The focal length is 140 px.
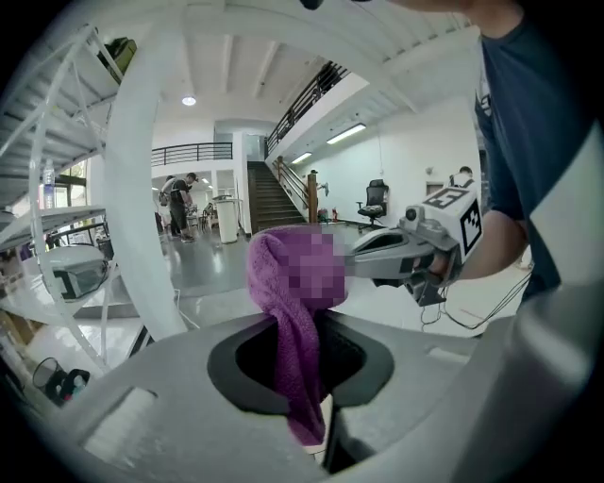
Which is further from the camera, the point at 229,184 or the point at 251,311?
the point at 229,184

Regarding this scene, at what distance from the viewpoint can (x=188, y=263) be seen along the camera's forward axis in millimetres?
1487

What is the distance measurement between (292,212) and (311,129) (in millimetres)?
2122

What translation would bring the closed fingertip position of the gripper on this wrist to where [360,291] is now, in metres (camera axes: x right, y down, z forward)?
(0.624, 0.491, 1.259)

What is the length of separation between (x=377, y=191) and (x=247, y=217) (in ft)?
9.319

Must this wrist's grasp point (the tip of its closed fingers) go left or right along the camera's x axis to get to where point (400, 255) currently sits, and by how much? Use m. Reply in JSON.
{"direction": "right", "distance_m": 0.105}

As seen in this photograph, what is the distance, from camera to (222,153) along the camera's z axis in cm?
516.0

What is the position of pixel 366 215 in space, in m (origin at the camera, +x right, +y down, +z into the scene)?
(1.391, -0.509, 2.806)

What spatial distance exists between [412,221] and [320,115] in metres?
3.316

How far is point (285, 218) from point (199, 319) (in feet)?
9.365

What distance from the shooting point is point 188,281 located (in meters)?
1.074

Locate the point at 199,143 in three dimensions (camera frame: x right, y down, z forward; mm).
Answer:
(-4192, -4013, 4548)

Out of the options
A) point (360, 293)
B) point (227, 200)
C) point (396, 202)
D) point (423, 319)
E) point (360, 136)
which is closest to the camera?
point (423, 319)

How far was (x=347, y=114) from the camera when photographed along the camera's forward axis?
7.971 ft

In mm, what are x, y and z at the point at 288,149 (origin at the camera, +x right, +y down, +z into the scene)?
(-374, -2862, 4065)

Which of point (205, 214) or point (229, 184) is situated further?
point (229, 184)

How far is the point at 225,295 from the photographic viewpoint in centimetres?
97.5

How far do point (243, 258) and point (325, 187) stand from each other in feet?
12.233

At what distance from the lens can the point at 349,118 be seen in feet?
8.440

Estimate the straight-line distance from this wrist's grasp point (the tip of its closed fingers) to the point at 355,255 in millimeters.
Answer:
86

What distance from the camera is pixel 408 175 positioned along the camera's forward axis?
2282 millimetres

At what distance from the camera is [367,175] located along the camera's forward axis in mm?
3140

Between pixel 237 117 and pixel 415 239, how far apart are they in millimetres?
7799

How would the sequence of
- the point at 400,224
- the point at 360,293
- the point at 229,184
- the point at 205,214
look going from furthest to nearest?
the point at 229,184
the point at 205,214
the point at 360,293
the point at 400,224

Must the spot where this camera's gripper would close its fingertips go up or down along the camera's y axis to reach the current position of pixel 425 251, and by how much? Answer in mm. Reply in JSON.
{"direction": "up", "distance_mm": 40}

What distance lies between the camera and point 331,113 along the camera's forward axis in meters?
2.183

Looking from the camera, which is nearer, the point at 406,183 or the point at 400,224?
the point at 400,224
